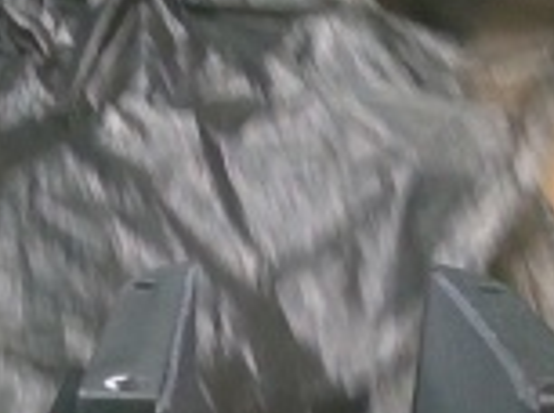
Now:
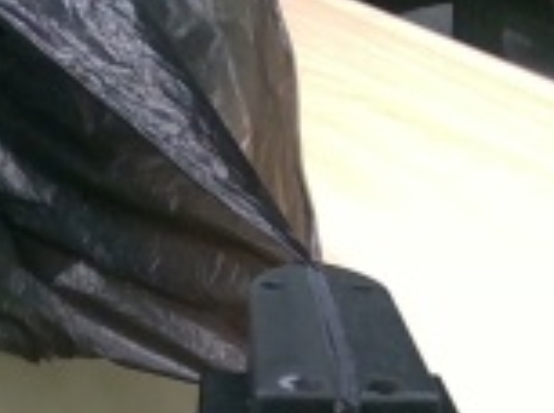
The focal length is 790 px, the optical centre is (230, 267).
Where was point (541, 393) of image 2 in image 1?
out of view
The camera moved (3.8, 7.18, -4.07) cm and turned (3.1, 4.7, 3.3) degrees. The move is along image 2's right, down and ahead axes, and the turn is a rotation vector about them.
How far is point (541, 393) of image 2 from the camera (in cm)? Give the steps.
Same point in image 1: out of view, so can't triangulate
Depth ≈ 36.6 cm
